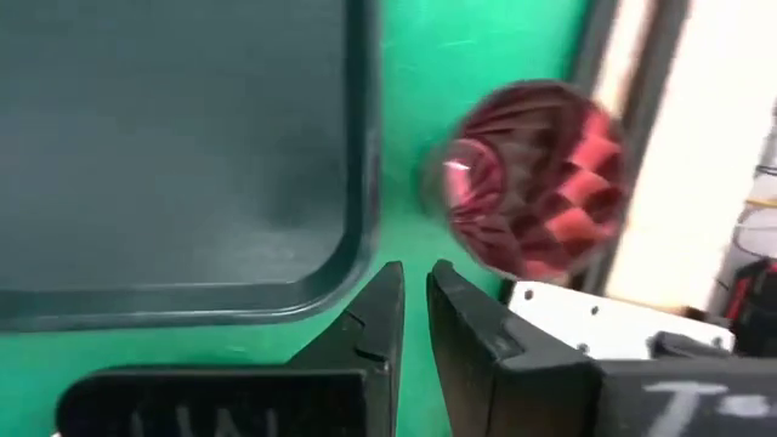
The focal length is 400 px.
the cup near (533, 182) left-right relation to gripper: right
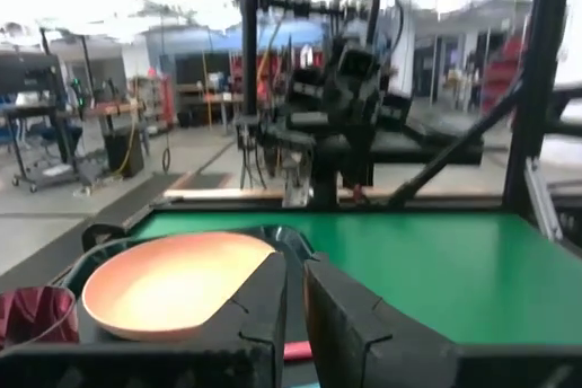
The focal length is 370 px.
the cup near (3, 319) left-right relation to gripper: left
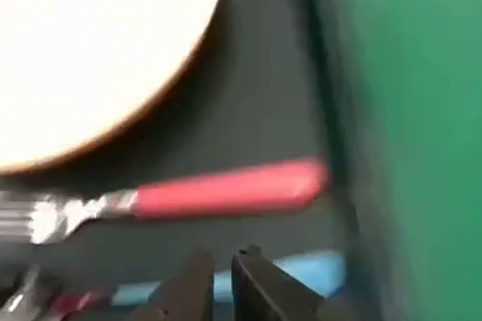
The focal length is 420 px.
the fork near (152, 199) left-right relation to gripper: left
